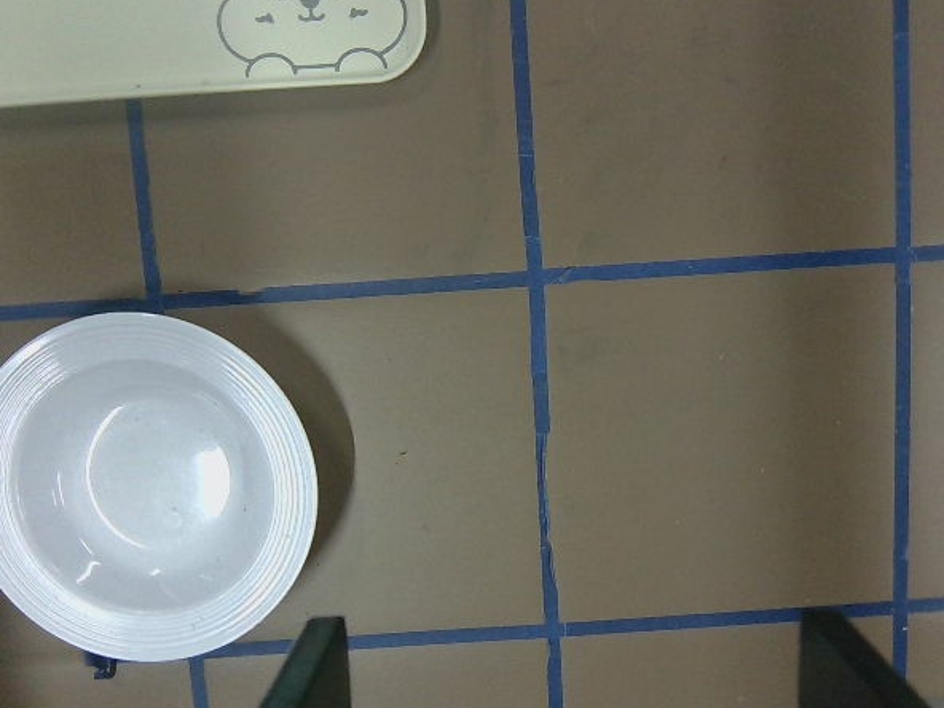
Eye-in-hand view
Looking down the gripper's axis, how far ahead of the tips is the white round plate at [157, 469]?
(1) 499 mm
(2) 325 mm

(2)

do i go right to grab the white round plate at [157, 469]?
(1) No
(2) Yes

(1)

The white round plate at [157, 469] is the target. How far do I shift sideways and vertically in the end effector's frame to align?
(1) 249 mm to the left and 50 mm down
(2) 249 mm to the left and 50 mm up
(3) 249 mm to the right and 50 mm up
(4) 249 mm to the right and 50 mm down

(1)

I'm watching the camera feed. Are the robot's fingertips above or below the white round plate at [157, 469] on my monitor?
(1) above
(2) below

(2)

